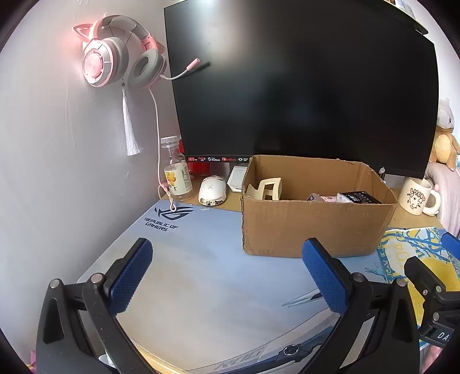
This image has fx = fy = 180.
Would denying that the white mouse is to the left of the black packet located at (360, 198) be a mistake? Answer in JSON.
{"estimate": "yes"}
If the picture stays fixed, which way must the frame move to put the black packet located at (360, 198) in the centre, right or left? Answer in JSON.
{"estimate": "right"}
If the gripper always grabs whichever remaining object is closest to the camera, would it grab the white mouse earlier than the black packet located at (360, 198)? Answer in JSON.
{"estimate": "no"}
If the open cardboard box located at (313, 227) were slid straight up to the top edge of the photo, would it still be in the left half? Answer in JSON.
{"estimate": "no"}
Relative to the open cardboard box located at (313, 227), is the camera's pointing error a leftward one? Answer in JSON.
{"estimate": "yes"}
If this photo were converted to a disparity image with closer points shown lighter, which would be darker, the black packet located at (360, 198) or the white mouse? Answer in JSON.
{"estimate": "the white mouse"}
